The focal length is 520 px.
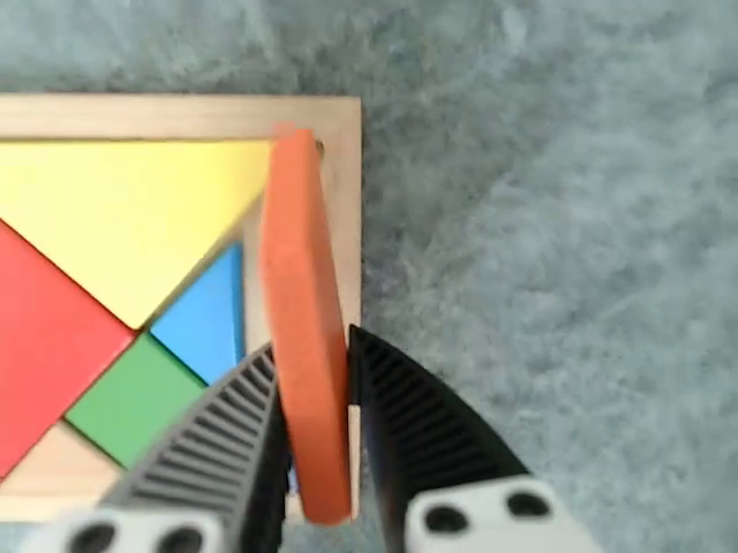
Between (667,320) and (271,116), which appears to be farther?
(667,320)

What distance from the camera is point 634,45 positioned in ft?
0.45

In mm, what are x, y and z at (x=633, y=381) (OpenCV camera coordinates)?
(80, 31, 158)

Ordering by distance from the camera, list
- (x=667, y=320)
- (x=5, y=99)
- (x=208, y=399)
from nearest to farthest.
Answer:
1. (x=208, y=399)
2. (x=5, y=99)
3. (x=667, y=320)

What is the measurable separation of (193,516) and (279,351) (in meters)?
0.03

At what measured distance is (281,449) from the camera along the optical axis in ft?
0.33

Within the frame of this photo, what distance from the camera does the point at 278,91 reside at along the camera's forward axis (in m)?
0.14

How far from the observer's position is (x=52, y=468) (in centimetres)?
15.1

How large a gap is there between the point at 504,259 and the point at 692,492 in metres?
0.10

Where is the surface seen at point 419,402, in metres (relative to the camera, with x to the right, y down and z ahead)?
(0.010, 0.024, 0.100)

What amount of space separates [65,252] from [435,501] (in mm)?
114

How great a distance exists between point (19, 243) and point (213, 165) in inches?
2.16

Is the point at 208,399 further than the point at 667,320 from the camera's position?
No

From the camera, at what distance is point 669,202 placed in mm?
145

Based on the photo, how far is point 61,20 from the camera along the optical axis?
13.2 centimetres

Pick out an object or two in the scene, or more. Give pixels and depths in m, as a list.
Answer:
- blue triangle (202, 324): 0.143 m
- yellow triangle (128, 207): 0.134 m
- square wooden tray (343, 128): 0.134 m

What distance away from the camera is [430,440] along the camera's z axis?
9.1cm

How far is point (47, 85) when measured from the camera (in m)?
0.14
